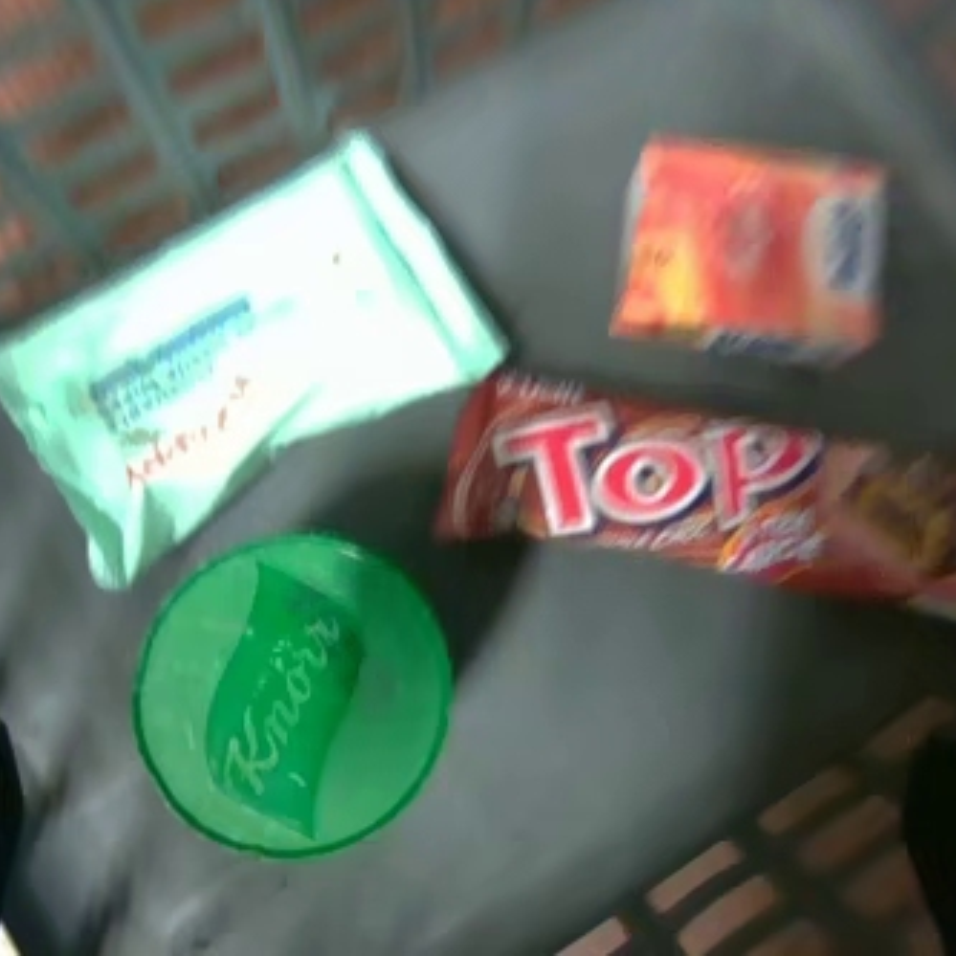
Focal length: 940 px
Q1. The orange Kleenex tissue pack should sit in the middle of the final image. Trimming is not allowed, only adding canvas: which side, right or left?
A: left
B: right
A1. B

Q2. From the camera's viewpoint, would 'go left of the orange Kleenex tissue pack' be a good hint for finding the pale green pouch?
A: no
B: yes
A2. B

